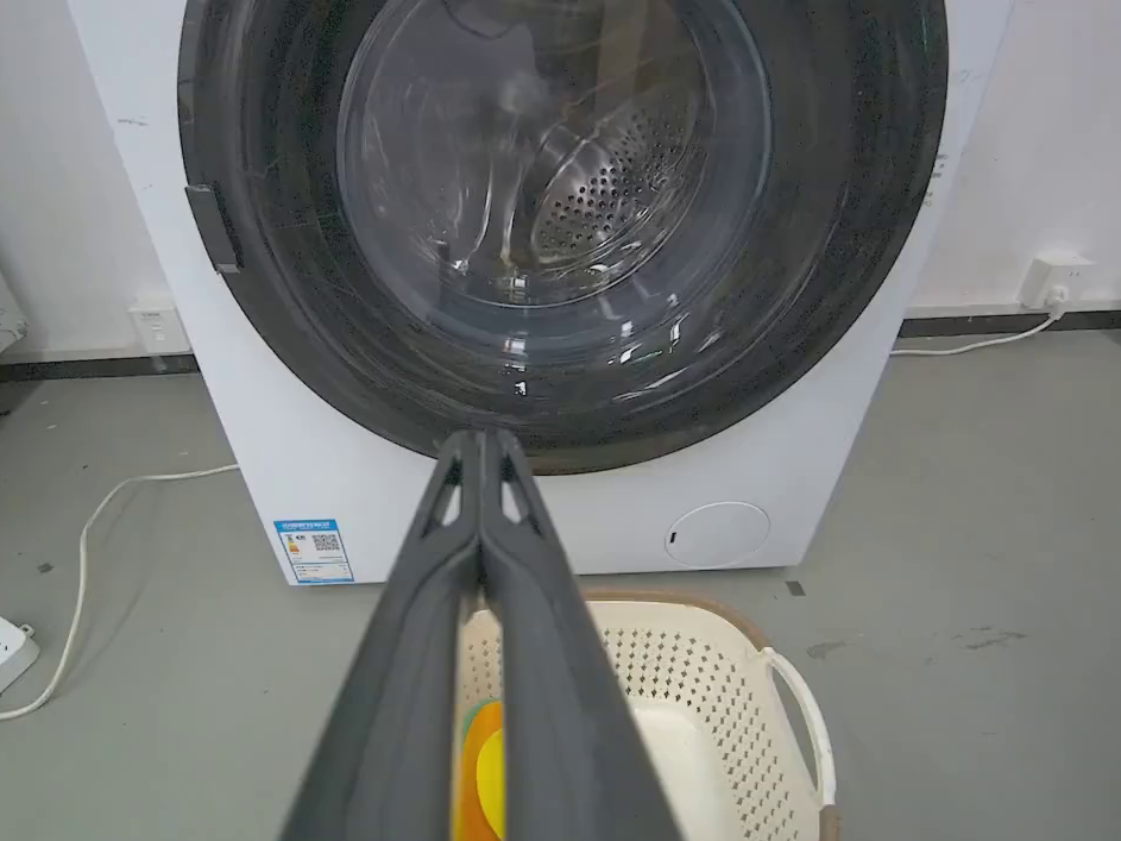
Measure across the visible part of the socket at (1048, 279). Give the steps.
Actual size ≈ 10.5 cm
Opposite edges: (1026, 274), (1083, 288)
Apparent size = sqrt((1083 - 1026)^2 + (288 - 274)^2) = 59 px
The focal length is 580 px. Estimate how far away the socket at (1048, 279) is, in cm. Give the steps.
Distance from the camera = focal length * actual size / apparent size = 580 * 10.5 / 59 = 103.2 cm
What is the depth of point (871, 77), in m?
0.339
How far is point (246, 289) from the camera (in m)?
0.427
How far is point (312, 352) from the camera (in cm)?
45.7
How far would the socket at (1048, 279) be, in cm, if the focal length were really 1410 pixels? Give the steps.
Distance from the camera = focal length * actual size / apparent size = 1410 * 10.5 / 59 = 250.9 cm
